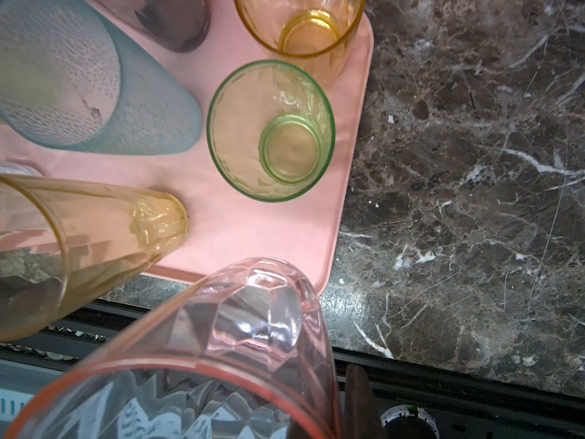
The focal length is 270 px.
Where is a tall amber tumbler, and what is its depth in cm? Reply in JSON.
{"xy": [67, 225], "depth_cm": 14.4}
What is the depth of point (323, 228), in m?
0.274
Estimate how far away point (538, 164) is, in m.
0.268
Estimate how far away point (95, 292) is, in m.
0.167
